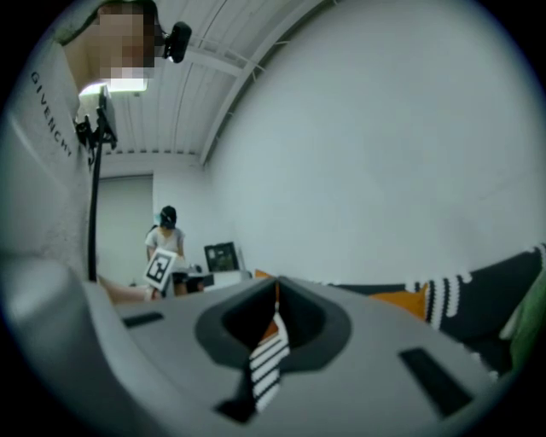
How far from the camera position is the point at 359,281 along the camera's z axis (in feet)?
1.850

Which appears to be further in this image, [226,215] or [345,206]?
[226,215]

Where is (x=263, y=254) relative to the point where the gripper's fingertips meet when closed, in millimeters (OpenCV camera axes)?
(-104, 338, 1115)

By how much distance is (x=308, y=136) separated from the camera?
2.397ft

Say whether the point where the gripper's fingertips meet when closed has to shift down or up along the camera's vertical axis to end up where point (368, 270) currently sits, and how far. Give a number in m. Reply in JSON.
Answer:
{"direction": "down", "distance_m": 0.231}

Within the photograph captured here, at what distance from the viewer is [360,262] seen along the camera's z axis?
0.567 meters

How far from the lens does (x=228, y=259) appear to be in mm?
1482

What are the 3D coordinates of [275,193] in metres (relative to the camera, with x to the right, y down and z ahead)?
(0.005, -0.173, 1.013)

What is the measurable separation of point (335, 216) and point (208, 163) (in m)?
2.661

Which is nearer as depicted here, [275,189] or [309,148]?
[309,148]

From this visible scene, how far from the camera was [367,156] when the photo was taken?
1.646 feet

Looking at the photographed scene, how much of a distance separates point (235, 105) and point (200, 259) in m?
2.538

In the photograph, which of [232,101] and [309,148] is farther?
[232,101]

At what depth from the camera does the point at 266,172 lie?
3.508ft

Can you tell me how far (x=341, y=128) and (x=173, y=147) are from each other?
8.951 ft

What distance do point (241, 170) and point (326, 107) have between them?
106.8cm

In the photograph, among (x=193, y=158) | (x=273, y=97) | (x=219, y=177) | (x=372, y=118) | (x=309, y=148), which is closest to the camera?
(x=372, y=118)

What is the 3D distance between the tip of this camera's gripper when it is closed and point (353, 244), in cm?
65.0

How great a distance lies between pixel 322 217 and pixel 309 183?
228 millimetres

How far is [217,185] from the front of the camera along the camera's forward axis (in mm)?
2027

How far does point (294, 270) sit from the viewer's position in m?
0.923

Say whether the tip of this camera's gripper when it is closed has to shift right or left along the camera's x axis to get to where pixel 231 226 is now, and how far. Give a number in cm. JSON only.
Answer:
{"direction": "left", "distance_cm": 59.2}

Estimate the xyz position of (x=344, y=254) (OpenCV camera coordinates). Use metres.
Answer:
(0.382, 0.219, 0.637)

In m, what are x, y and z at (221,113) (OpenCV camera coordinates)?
(-0.718, -1.366, 1.397)

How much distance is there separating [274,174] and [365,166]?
660 mm

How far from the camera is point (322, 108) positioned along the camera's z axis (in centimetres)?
62.0

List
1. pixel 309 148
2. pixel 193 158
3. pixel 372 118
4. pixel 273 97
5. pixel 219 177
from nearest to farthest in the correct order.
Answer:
pixel 372 118 → pixel 309 148 → pixel 273 97 → pixel 219 177 → pixel 193 158
